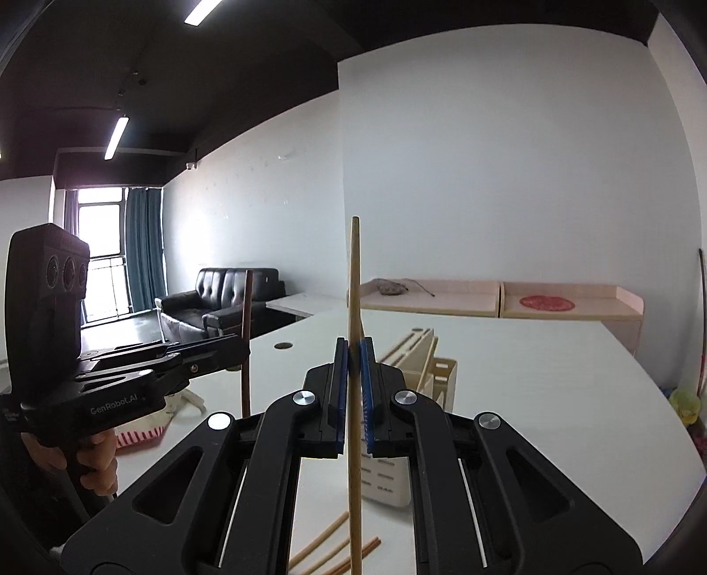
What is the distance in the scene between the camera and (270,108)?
7.357 feet

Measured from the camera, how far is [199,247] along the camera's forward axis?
3.224 metres

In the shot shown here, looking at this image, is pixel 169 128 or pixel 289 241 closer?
pixel 289 241

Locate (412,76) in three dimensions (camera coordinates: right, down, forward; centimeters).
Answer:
(39.8, -132.6, 136.8)

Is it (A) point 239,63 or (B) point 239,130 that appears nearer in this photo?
(A) point 239,63

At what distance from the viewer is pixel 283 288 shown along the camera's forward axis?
2.423 m

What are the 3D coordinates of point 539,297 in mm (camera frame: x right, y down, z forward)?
(966, 86, 1152)

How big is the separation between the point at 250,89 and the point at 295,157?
110.5cm

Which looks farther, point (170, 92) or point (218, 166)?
point (218, 166)

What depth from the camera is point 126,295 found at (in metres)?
3.597

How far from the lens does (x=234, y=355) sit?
0.546 feet

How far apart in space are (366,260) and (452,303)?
0.694 m

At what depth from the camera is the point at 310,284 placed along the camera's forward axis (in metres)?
2.262

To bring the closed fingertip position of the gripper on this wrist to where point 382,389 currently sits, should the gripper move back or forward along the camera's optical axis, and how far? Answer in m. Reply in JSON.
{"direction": "back", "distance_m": 0.040}

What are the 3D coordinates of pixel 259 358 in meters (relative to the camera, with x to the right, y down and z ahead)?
(-0.248, 0.208, 0.682)

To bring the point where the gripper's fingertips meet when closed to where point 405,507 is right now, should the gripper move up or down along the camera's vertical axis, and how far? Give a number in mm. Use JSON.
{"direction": "down", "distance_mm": 222}

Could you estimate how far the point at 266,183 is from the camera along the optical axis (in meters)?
2.405

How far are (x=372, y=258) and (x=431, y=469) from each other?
5.516 ft

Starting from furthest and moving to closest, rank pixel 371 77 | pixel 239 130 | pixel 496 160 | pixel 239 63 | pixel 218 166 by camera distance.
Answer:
pixel 218 166
pixel 239 130
pixel 239 63
pixel 371 77
pixel 496 160

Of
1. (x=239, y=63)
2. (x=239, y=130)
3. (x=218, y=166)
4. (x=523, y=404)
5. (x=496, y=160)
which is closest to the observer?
(x=523, y=404)

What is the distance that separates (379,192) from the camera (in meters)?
1.634

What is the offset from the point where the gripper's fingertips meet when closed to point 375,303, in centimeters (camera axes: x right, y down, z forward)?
(11.8, 7.2, 118.4)

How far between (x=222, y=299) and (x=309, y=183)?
4.791 ft

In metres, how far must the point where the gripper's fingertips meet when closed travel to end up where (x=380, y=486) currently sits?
0.197

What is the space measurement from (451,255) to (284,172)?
1.649 meters

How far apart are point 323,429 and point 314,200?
85.99 inches

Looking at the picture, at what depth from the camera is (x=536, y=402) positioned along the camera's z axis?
14.69 inches
